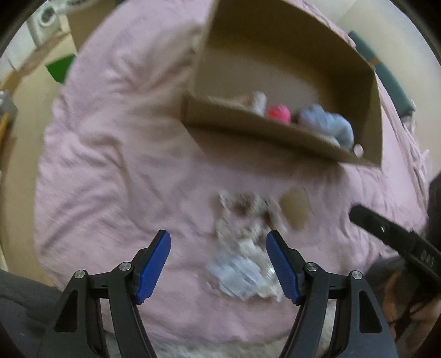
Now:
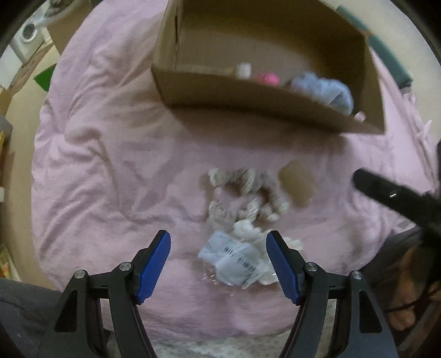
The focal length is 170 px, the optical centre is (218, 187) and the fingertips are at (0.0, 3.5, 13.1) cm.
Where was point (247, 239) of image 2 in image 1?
[249, 256]
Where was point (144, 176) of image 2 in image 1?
[159, 191]
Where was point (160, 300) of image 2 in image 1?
[165, 305]
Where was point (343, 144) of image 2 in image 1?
[340, 174]
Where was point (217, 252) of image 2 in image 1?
[222, 265]
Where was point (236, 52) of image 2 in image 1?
[253, 78]
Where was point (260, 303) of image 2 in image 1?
[255, 314]
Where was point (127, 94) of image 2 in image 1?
[147, 106]
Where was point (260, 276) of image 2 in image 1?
[258, 289]
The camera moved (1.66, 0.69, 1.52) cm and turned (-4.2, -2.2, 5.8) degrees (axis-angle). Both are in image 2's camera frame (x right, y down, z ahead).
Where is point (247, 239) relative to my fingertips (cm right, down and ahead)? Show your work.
Same point in image 1: (249, 256)
Lens distortion: too large to triangulate
Estimated depth ~ 12.7 cm
Right of the camera ~ 2.2 cm
Down from the camera ~ 4.1 cm
Offset = (right, down, depth) - fingertips = (2.2, 4.1, 12.7) - (0.0, 3.5, 13.1) = (2.2, 0.6, -0.4) cm
Would closing now pinch that exact spot? maybe
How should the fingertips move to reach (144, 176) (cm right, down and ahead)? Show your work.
Same point in image 1: (159, 191)
Lens distortion: too large to triangulate
Estimated depth ~ 14.1 cm
Right of the camera ~ -6.6 cm
Down from the camera ~ -0.9 cm
Offset = (right, down, depth) - fingertips = (-6.6, -0.9, 14.1) - (0.0, 3.5, 13.1) = (-6.6, -4.4, 1.0) cm
Would closing now pinch that exact spot? no
